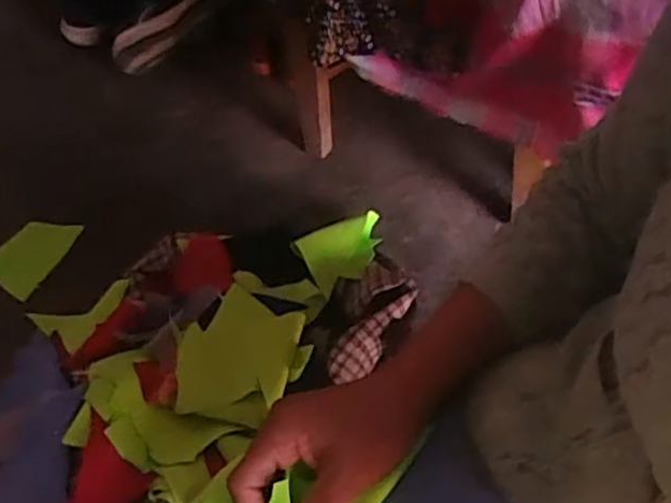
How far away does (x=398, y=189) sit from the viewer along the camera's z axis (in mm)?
1137

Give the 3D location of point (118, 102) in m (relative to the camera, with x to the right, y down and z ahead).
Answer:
(-0.463, -0.318, 1.524)

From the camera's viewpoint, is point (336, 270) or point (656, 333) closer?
point (656, 333)

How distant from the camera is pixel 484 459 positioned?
15.57 inches

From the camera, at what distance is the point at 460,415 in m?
0.42

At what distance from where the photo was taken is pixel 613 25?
594 millimetres

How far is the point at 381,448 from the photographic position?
399 mm

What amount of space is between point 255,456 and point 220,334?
49.3 cm

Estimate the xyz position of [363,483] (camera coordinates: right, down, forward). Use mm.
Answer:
(16, 128, 393)

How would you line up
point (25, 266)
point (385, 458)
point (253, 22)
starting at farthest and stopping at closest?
1. point (253, 22)
2. point (25, 266)
3. point (385, 458)

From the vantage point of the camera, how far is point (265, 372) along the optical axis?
0.83 meters

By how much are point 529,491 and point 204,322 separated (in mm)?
595

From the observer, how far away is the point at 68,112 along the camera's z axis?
153.0cm

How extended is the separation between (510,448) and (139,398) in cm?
57.8

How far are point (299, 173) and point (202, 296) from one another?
32.5 centimetres

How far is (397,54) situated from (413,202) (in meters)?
0.30

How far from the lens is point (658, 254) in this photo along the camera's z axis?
0.998 feet

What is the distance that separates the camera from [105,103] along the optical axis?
1.54 m

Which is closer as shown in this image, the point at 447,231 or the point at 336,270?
the point at 336,270

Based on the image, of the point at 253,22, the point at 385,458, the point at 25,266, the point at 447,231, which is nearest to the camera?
the point at 385,458

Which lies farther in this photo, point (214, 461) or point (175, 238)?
point (175, 238)

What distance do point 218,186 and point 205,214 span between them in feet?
0.17

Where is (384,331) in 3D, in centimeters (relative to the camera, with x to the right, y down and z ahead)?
(5.9, 9.6, 85.6)
